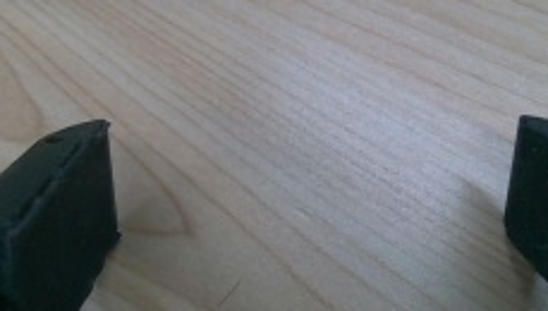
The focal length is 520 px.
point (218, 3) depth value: 0.127 meters.
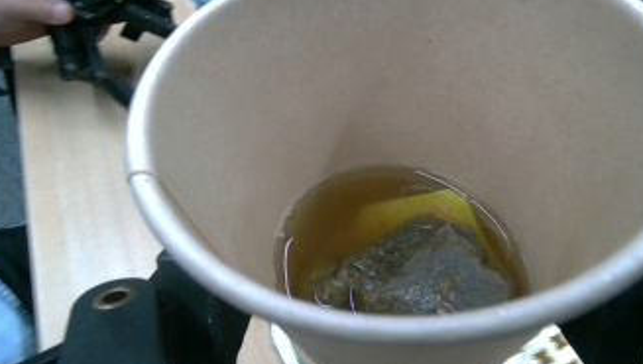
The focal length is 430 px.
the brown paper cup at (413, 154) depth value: 0.135 meters.
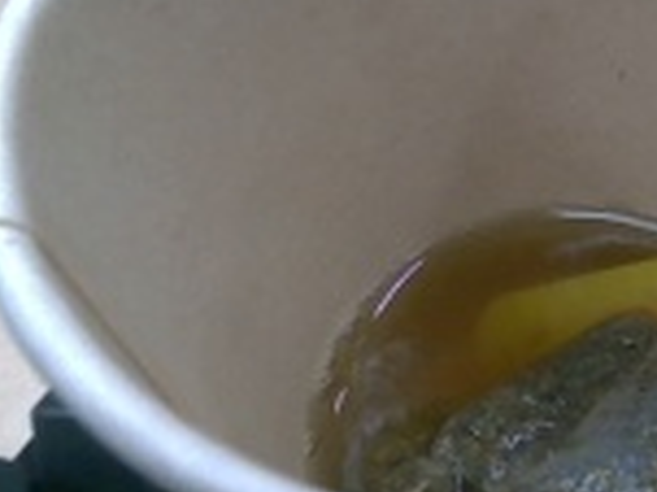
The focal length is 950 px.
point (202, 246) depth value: 0.093 meters.
